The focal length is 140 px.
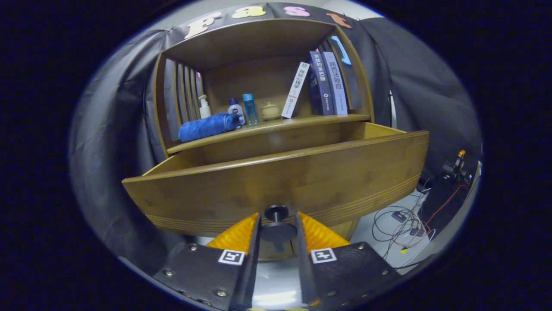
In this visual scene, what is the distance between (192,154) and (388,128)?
1.676 ft

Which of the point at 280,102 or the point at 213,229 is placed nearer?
the point at 213,229

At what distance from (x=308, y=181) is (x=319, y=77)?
0.397 meters

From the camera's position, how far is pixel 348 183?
15.3 cm

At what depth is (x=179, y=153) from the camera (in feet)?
1.001

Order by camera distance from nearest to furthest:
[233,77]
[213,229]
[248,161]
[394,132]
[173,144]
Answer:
[248,161], [213,229], [394,132], [173,144], [233,77]

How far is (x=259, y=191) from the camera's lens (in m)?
0.146

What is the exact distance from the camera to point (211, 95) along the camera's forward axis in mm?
540

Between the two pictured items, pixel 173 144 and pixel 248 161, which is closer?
pixel 248 161

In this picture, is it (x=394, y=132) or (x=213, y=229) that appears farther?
(x=394, y=132)

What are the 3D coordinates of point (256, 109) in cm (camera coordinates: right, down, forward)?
(-10.2, -26.6, 58.8)

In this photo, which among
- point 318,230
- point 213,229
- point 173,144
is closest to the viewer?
point 318,230

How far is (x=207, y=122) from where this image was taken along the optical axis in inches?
12.77

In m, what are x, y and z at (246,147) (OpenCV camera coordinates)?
(-0.104, -0.053, 0.443)

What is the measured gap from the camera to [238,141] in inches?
17.16

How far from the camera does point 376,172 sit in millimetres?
152

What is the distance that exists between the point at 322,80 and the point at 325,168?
1.238 feet

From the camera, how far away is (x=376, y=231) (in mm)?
571

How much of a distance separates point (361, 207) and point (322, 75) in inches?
16.74

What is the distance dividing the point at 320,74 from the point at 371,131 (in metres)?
0.258

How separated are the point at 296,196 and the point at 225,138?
21.6 cm

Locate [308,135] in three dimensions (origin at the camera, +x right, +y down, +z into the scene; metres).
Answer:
(0.095, -0.095, 0.442)

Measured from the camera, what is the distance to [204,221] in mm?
163
